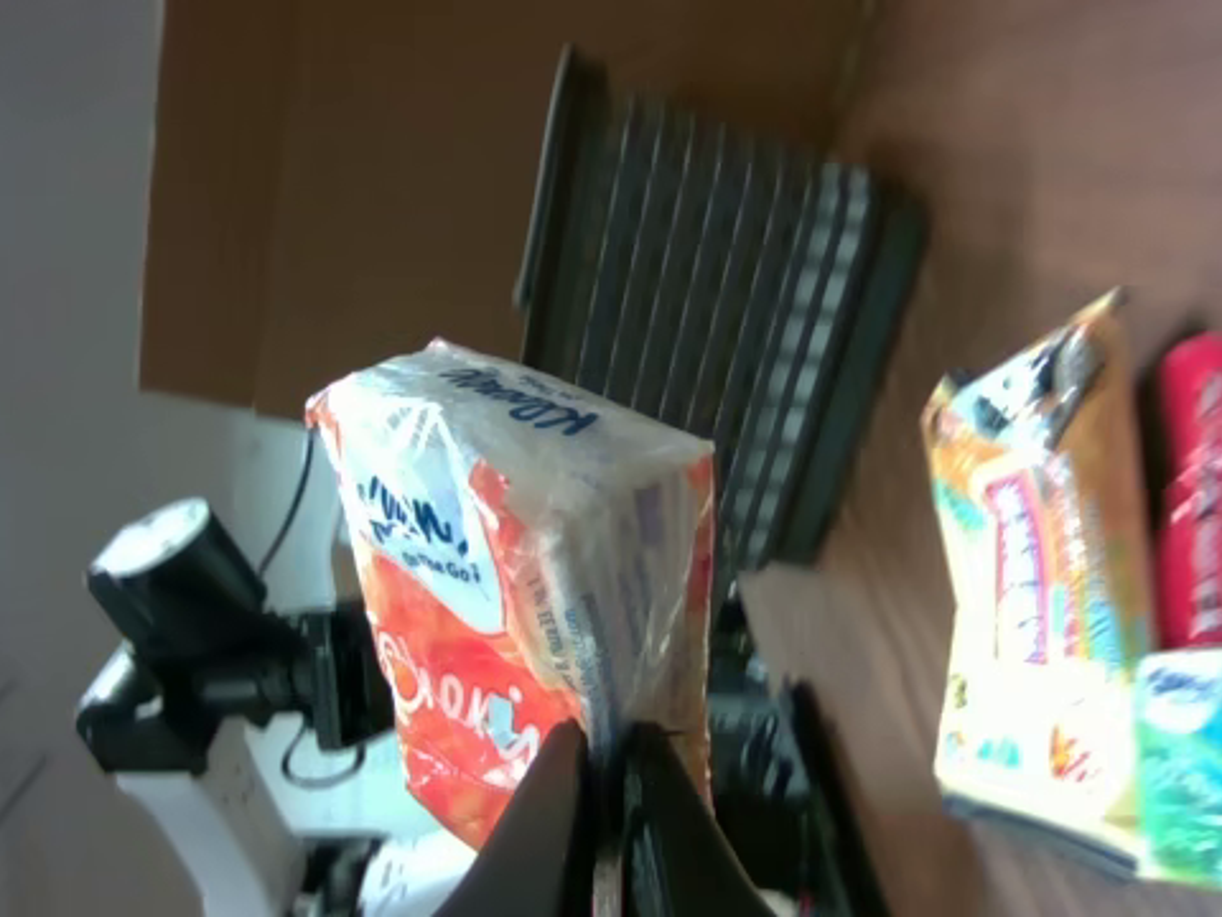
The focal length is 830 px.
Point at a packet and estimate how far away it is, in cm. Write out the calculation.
Pixel: (1032, 429)
Endpoints: (1030, 348), (1047, 824)
Size in the image = sqrt((1047 - 1030)^2 + (824 - 348)^2) = 476 px
True size ≈ 19.1 cm
Depth = focal length * true size / size in the image = 830 * 19.1 / 476 = 33.3 cm
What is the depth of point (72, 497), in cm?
246.7
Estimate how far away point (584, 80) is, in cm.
58.8
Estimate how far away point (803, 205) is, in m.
0.604
